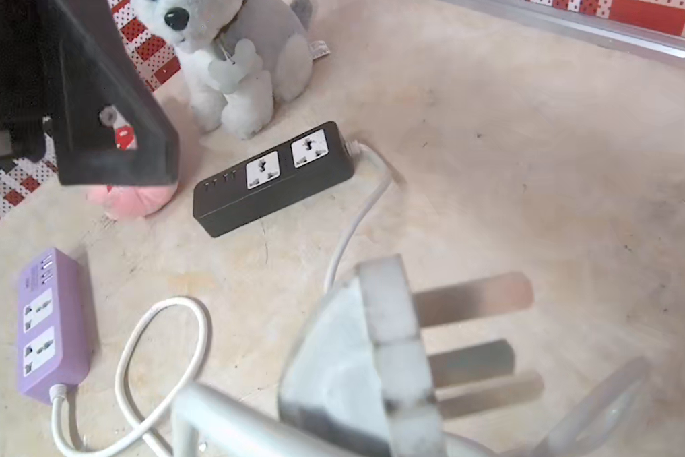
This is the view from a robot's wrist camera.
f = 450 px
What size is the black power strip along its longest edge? About 0.158 metres, I think.
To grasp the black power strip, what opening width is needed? Around 0.055 metres across.
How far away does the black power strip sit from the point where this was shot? Looks like 0.418 metres.
